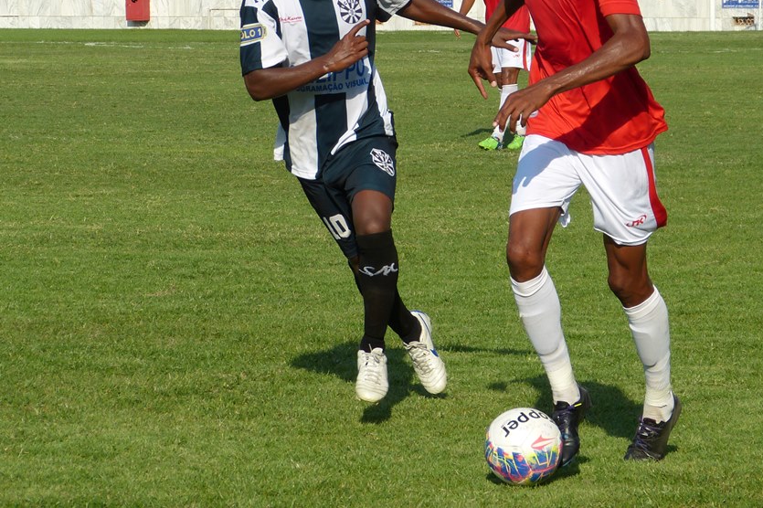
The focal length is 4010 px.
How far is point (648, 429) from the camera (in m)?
12.030
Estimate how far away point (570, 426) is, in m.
11.900
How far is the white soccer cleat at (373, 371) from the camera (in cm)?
1295.0
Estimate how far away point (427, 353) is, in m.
13.550
